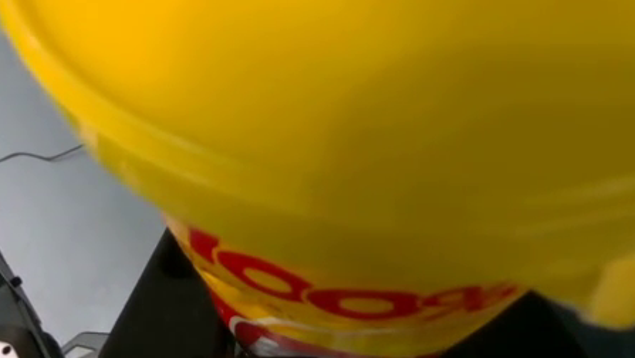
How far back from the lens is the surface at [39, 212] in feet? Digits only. 4.4
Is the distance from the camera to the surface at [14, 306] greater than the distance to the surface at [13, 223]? no
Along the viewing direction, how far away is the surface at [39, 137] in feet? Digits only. 4.5
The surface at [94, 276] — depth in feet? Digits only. 4.0
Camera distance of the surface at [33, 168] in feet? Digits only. 4.6
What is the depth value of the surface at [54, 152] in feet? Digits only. 4.4
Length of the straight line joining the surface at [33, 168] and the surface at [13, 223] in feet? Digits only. 0.6
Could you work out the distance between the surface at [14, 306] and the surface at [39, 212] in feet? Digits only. 3.5
